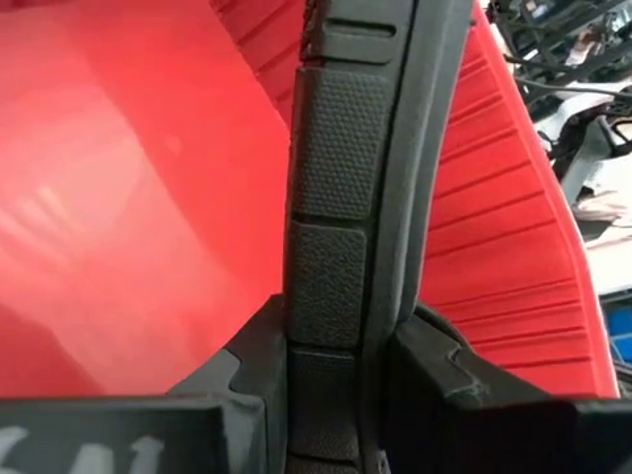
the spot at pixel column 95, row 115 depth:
27.0 cm.
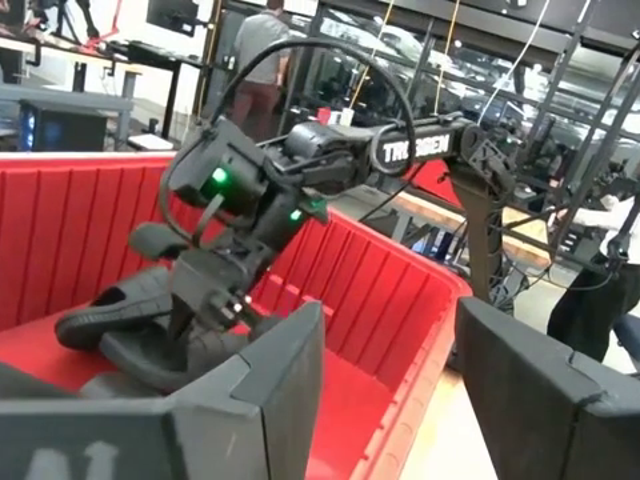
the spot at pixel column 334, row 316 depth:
65.5 cm.
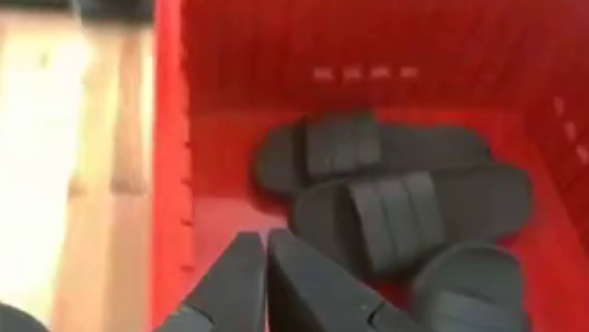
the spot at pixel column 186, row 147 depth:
40.9 cm.
